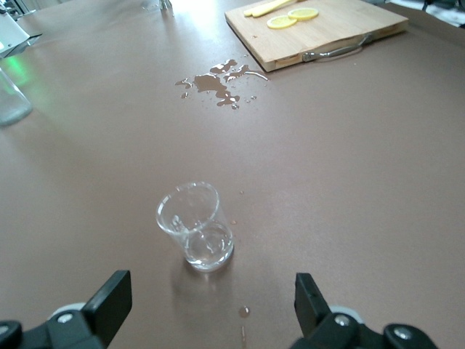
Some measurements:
How far forward must the end effector still travel before its fingertips come level with the small spill at pixel x=244, y=312? Reply in plain English. Along the gripper's pointing direction, the small spill at pixel x=244, y=312 lies ahead of the fingertips by 3.4 cm.
Relative to the claw's center line in the wrist camera, how far up or down is the small spill at pixel x=244, y=312? Reply in plain English. Looking through the wrist camera, the vertical separation between the gripper's forward line and the small spill at pixel x=244, y=312 is 4.3 cm down.
Side offset from my fingertips to the small spill at pixel x=244, y=312? Reply in plain English. The horizontal offset in the image from the tool tip to the small spill at pixel x=244, y=312 is 1.9 cm to the right.
